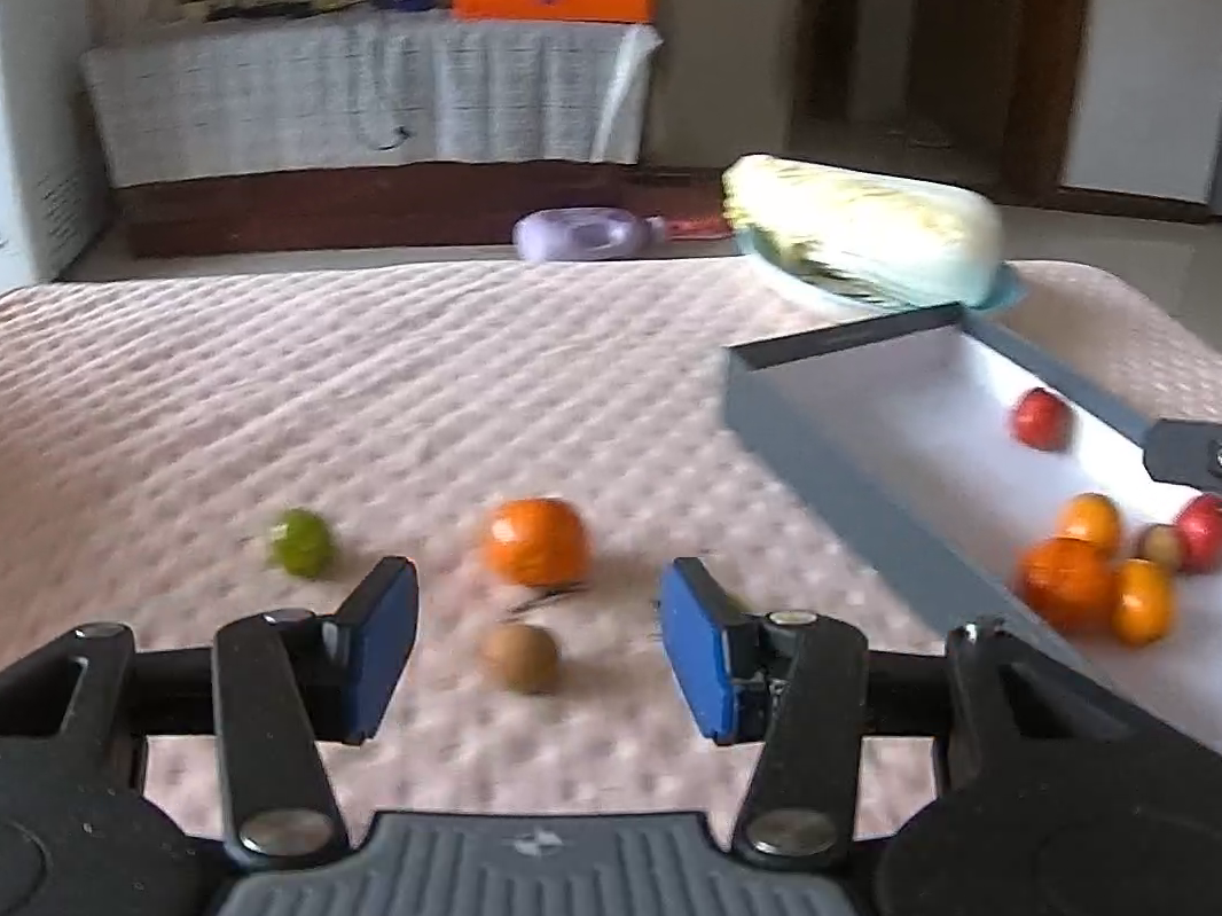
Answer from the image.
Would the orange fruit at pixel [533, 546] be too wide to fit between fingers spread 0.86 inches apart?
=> Yes.
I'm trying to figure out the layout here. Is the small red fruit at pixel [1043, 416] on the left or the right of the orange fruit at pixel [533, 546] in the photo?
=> Right.
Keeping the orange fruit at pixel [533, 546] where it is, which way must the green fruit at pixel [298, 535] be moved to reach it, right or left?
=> Right.
